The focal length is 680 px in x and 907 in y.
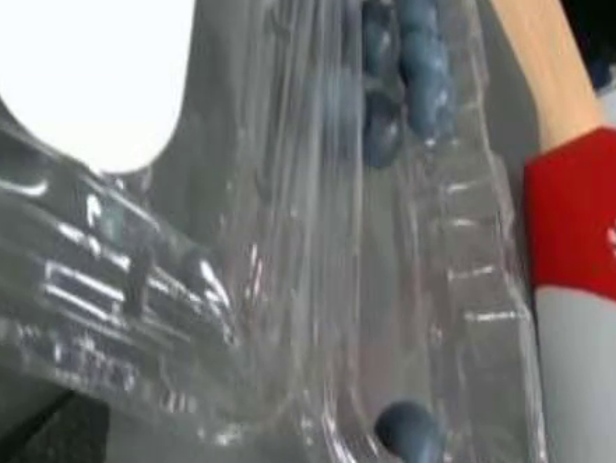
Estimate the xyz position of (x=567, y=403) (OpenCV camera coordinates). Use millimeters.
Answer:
(125, 62, 320)

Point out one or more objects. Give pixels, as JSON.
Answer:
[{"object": "lid", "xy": [73, 90]}]

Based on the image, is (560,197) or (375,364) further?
(560,197)

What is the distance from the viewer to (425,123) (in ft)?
0.82

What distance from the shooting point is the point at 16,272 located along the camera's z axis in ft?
0.36

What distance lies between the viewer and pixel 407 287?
0.23 metres

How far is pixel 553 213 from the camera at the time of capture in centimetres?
37.3

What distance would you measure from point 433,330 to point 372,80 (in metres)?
0.07

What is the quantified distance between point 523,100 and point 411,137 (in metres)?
0.23

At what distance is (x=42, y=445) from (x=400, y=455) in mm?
104

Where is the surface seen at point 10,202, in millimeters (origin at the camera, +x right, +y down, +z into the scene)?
(-48, -3, 112)

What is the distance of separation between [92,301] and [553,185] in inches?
12.40

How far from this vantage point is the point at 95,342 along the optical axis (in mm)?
120

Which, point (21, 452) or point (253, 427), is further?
point (253, 427)

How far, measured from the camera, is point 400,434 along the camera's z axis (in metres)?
0.18

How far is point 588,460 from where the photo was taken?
0.30m

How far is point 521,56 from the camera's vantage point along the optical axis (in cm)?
48.6

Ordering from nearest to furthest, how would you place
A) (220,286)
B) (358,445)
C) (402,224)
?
(220,286) → (358,445) → (402,224)
